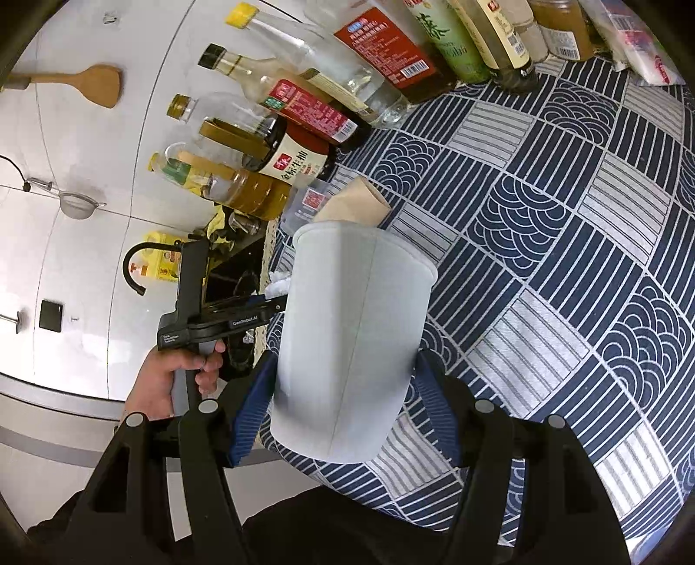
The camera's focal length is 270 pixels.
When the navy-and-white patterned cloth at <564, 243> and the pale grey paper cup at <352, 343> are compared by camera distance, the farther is the navy-and-white patterned cloth.
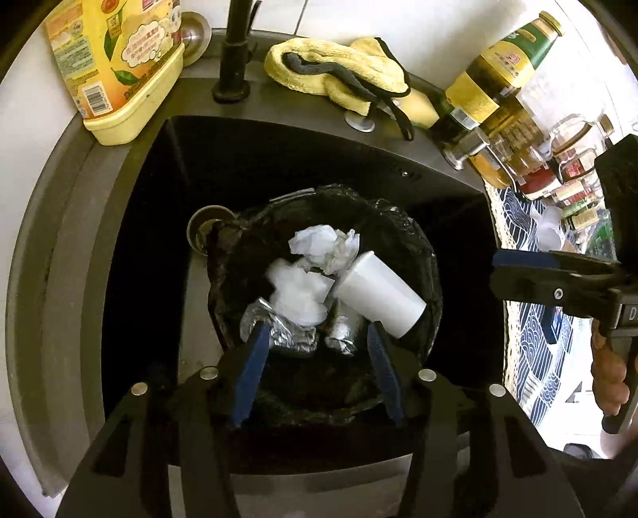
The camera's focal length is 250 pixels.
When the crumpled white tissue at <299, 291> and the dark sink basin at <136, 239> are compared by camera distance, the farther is the crumpled white tissue.
